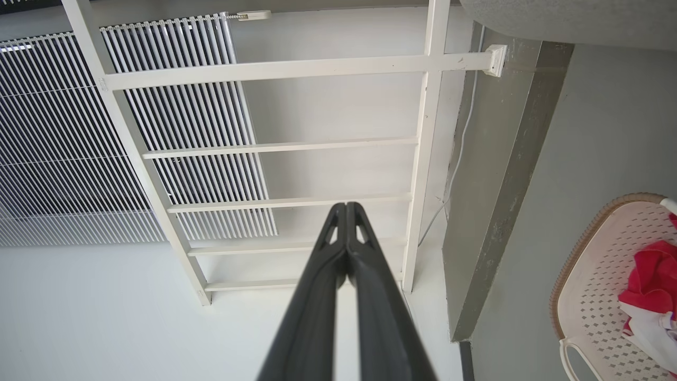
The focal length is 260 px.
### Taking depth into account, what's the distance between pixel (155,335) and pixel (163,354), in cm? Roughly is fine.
8 cm.

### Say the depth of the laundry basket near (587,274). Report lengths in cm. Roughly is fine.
39 cm.

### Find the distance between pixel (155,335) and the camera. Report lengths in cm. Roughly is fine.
107 cm.

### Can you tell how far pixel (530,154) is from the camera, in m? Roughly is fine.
0.62 m.

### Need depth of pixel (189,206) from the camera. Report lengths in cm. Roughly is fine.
90 cm.

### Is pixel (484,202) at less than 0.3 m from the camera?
No.

